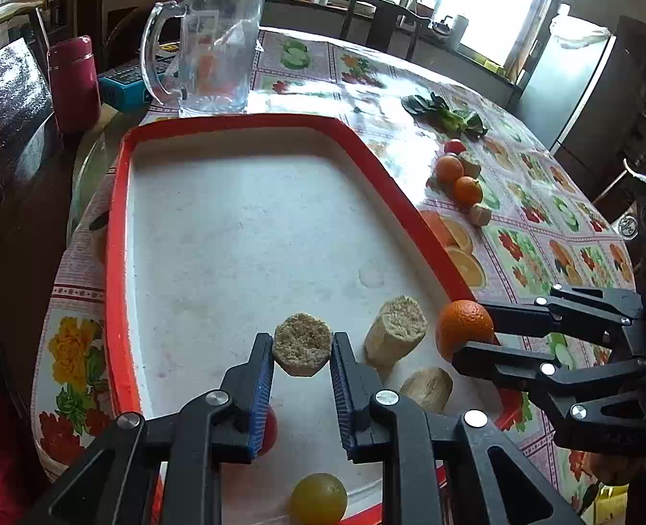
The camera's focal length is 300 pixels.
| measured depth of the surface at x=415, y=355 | 17 centimetres |
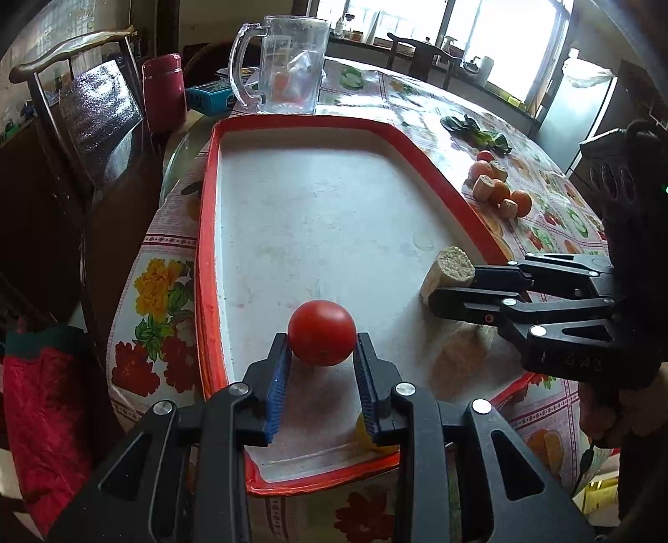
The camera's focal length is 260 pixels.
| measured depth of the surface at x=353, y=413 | 12 centimetres |
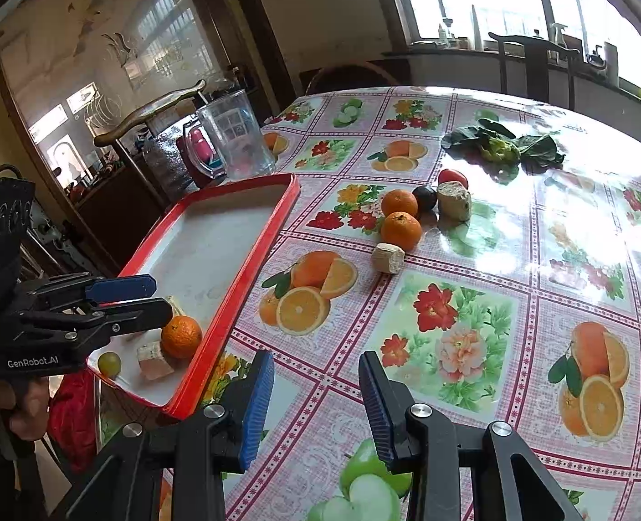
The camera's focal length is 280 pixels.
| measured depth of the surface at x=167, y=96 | 71 centimetres |
